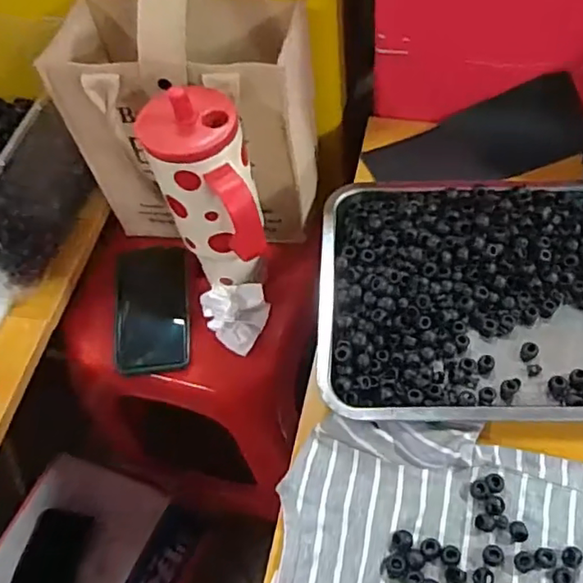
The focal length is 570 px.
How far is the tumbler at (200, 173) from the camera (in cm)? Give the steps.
Edges: (176, 85), (224, 285)
Physical size ≈ 19.5 cm
Size in pixels = √((224 − 176)² + (285 − 85)²) = 206 px
Depth = focal length × physical size / size in pixels = 570 × 19.5 / 206 = 54.0 cm
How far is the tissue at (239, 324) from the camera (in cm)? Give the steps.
Edges: (241, 284), (241, 356)
Physical size ≈ 8.0 cm
Size in pixels = 356 − 284 = 72 px
Depth = focal length × physical size / size in pixels = 570 × 8.0 / 72 = 63.3 cm
